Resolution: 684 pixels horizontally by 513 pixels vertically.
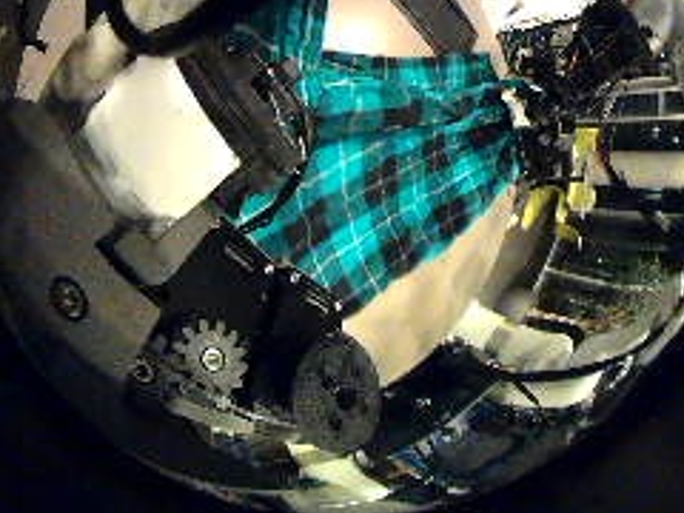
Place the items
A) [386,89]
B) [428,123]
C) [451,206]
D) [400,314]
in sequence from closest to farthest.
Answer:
1. [386,89]
2. [428,123]
3. [451,206]
4. [400,314]

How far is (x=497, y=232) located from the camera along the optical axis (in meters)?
0.399

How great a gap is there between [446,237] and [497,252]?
0.234 meters

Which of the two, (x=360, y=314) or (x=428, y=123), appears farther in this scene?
(x=360, y=314)

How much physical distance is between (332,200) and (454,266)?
260mm

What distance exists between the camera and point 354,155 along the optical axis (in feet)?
0.611

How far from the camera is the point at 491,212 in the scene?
0.361 m

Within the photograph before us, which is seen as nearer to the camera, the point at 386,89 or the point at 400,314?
the point at 386,89

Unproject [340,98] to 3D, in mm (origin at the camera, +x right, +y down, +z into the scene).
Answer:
(-2, -131, 150)

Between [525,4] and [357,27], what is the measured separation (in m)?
0.722

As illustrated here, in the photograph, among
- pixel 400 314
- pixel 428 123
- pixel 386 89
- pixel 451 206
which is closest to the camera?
pixel 386 89

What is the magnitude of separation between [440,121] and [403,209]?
119 millimetres

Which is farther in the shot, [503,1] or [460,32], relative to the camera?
[503,1]

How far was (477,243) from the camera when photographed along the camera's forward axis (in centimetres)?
37.0

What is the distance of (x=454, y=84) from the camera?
0.201 metres

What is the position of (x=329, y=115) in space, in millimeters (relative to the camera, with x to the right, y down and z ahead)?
(-12, -114, 154)

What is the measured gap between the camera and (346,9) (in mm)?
112

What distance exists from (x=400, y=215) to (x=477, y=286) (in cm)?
31.0

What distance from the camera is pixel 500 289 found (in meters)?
2.580

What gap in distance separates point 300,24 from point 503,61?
0.423 meters

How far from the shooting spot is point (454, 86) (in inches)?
8.00

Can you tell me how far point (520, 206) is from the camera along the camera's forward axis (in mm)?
2056

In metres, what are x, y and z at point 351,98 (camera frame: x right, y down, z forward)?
(0.009, -0.134, 0.153)
